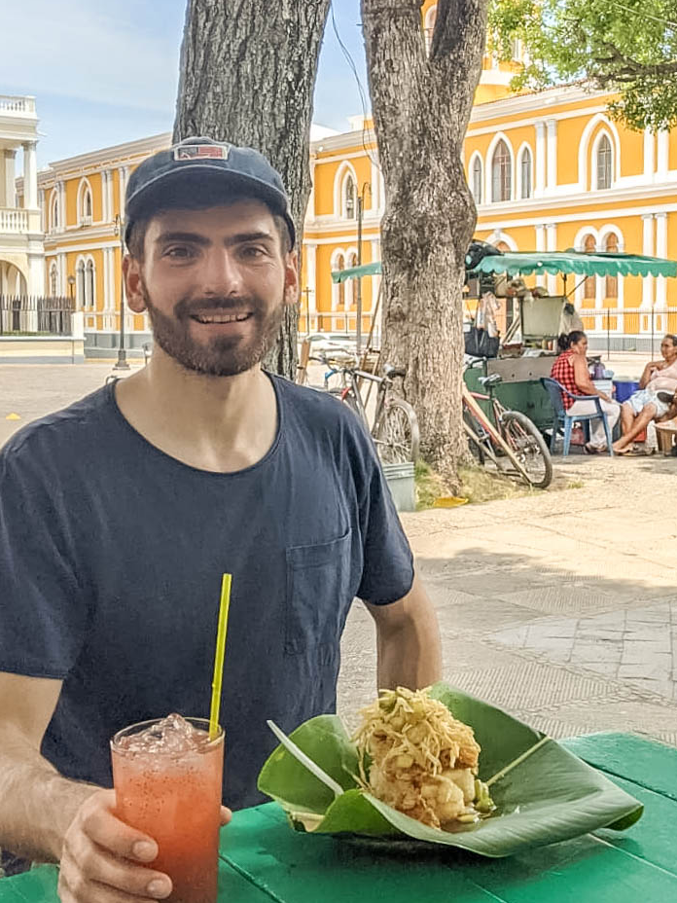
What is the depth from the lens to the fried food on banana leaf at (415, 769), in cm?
129.8
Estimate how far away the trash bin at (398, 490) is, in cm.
793.8
